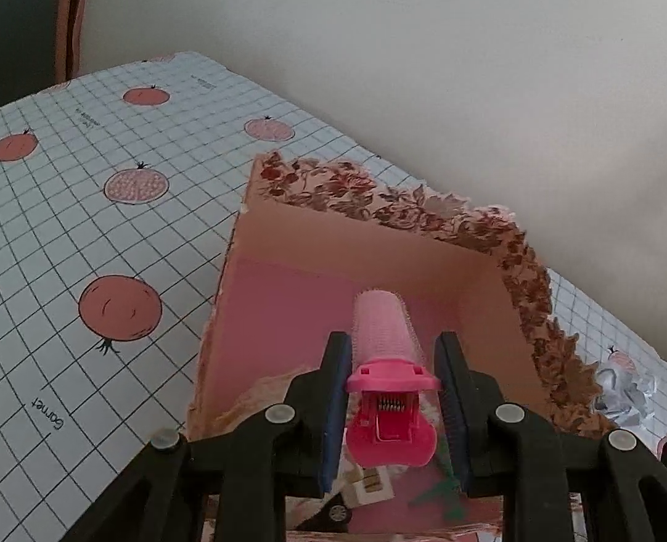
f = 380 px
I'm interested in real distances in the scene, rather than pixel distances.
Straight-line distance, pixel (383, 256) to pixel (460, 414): 249 millimeters.
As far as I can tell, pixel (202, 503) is 73 millimeters from the camera.
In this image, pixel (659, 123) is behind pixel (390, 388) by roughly 230 millimeters.
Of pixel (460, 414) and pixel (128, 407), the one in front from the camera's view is pixel (460, 414).
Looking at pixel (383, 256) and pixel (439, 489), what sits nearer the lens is pixel (439, 489).
